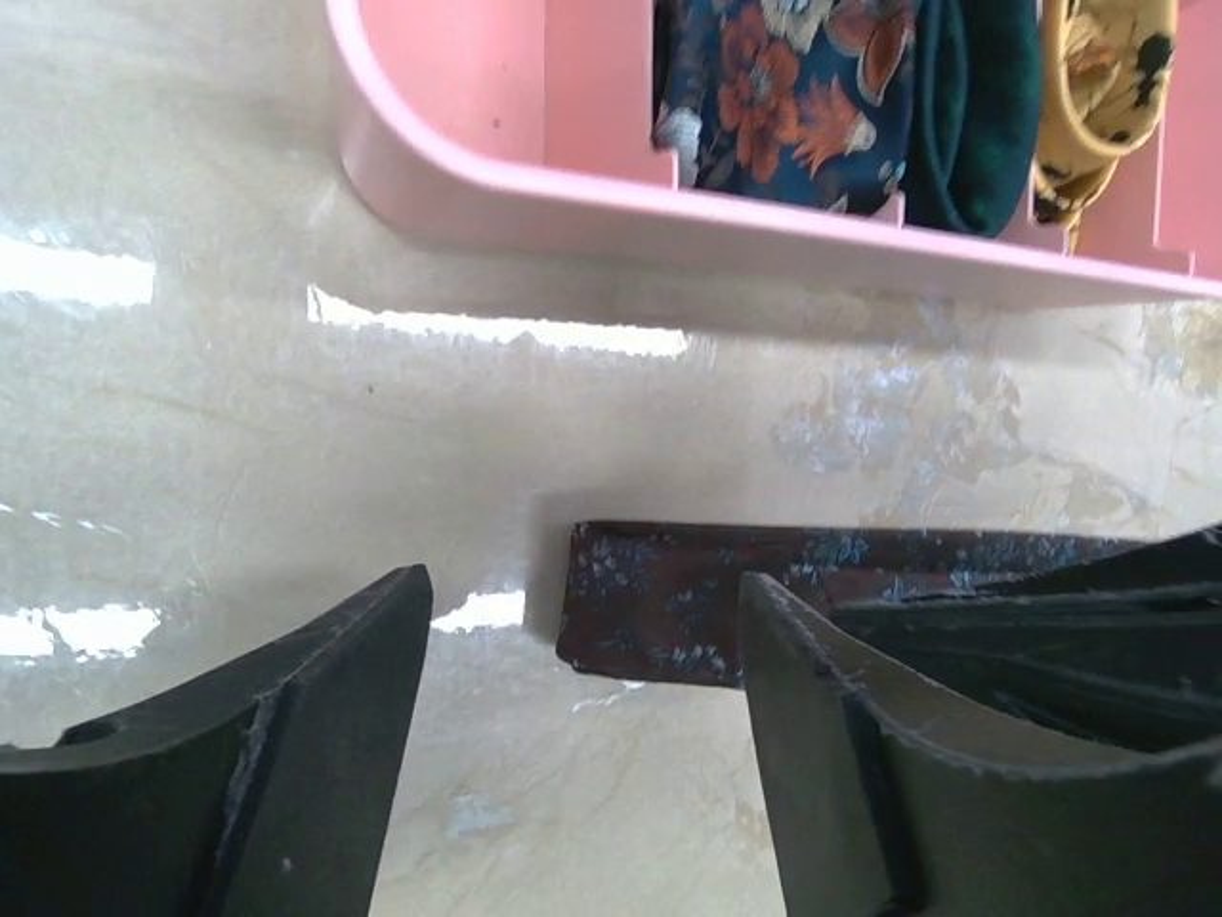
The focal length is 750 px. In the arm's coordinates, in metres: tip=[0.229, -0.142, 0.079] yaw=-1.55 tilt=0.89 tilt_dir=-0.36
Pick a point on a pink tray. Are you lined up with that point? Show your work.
Pink tray: at (478, 182)
Spot straight below the gripper: (487, 540)
Offset right in the picture ~ -0.025 m
Offset up in the picture ~ 0.072 m
Picture right, in the arm's axes = (cos(yaw), sin(yaw)) = (cos(-1.55), sin(-1.55)) = (0.021, -1.000)
Picture up, in the arm's axes = (-sin(yaw), cos(yaw)) = (1.000, 0.021)
Move = offset right * picture right + offset up * picture up = -0.025 * (0.021, -1.000) + 0.072 * (1.000, 0.021) = (0.071, 0.027) m
New position = tip + move = (0.229, -0.142) + (0.071, 0.027) = (0.300, -0.115) m
Length of the move = sqrt(0.071**2 + 0.027**2) = 0.076 m
Lined up (within 0.02 m)? 0.076 >= 0.02, so no
